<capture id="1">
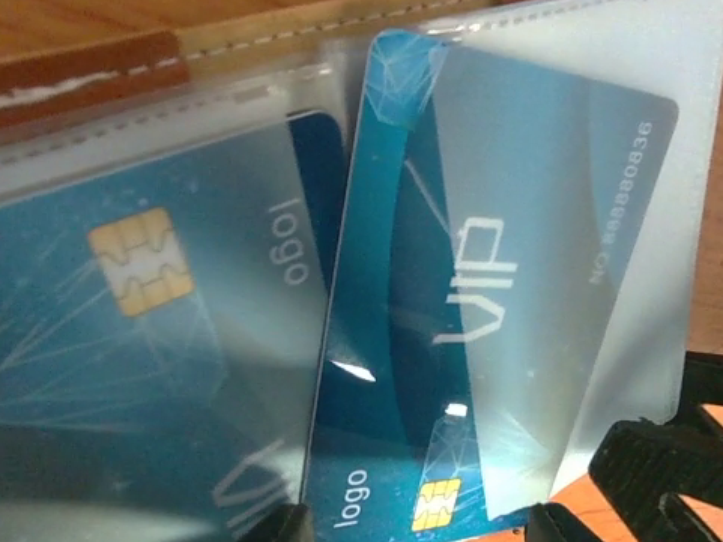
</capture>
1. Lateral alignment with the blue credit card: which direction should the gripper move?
Right.
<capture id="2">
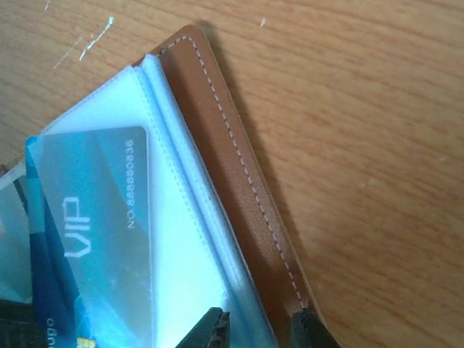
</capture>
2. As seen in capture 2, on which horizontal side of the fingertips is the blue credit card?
Left.
